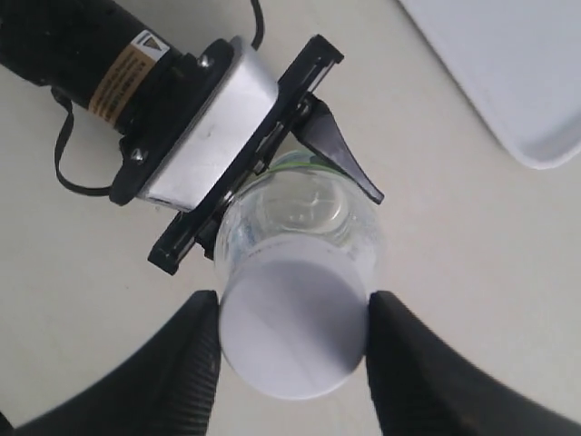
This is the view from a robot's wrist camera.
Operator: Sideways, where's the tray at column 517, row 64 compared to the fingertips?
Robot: Right by 181 mm.
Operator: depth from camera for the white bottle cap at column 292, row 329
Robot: 101 mm.
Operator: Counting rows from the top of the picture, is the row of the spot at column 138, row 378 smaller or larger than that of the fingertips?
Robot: Larger.
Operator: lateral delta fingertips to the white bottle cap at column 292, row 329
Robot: Left by 1 mm.
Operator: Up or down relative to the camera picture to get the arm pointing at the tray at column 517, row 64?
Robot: Up.
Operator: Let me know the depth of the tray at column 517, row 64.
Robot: 355 mm.
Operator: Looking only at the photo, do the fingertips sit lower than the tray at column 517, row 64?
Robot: Yes.
